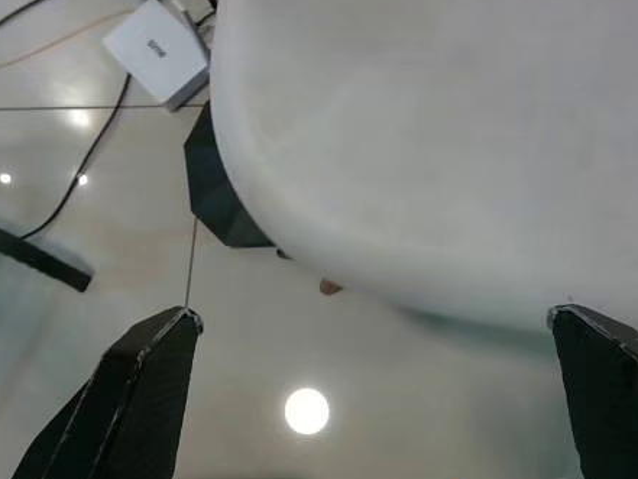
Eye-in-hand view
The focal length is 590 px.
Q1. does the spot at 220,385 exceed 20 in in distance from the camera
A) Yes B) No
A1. A

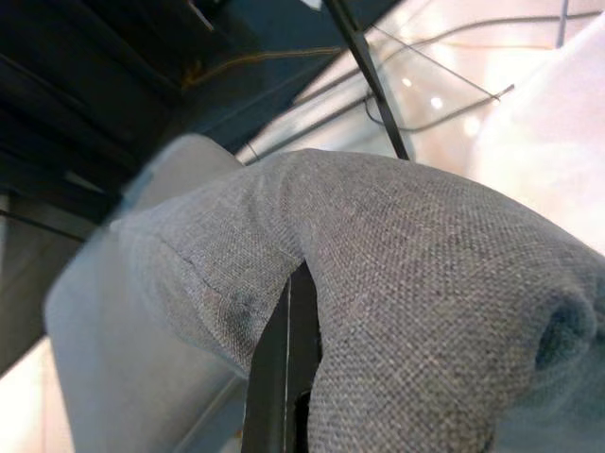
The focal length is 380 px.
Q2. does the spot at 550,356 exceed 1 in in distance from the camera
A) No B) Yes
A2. B

